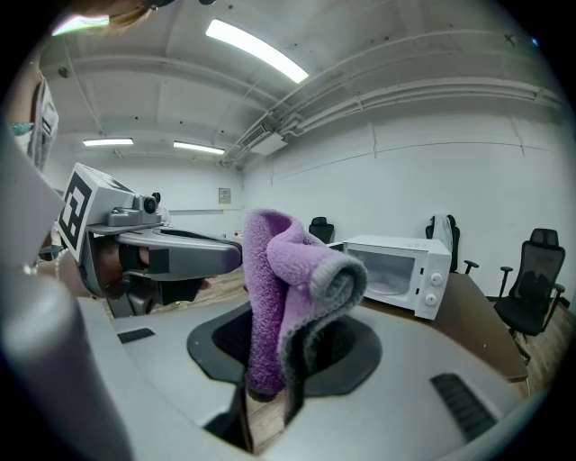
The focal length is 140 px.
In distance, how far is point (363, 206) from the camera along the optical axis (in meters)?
2.070

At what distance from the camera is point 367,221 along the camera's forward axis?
2032 millimetres

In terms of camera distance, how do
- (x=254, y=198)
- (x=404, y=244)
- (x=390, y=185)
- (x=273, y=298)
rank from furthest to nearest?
(x=254, y=198)
(x=390, y=185)
(x=404, y=244)
(x=273, y=298)

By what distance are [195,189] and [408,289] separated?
5047mm

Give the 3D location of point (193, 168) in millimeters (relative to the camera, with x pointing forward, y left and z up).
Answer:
(3665, 3041, 1934)

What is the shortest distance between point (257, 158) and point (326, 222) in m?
3.291

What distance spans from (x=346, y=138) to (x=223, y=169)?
4.101 m

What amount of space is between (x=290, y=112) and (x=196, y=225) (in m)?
4.064

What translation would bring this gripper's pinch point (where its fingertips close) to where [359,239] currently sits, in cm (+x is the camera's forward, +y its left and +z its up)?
(54.5, -37.1, 0.1)

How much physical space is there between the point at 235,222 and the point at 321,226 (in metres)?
3.518

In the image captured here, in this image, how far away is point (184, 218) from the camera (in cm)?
357.7

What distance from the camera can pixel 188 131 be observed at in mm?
2535

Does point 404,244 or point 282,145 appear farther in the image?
point 282,145

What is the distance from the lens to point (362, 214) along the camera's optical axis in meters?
2.087

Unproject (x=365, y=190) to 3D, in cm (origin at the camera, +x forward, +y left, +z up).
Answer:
(201.6, -126.7, 63.0)

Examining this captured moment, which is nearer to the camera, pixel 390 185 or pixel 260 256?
pixel 260 256

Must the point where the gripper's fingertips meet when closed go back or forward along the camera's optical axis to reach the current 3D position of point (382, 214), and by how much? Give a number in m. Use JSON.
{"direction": "forward", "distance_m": 1.746}

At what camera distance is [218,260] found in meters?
0.097

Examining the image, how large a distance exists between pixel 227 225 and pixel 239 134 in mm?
2989

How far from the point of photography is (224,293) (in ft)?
6.029

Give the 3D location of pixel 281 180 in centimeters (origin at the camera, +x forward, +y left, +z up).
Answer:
(341.0, 18.8, 125.2)

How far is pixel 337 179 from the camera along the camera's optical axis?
7.752ft

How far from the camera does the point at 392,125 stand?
1538 millimetres

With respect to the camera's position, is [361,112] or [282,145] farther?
[282,145]

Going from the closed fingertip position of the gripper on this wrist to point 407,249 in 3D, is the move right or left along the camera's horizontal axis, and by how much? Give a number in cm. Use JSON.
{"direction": "right", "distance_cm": 43.6}

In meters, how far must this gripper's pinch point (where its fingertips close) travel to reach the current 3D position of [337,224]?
2.492

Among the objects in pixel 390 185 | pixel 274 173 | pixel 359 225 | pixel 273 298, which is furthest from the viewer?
pixel 274 173
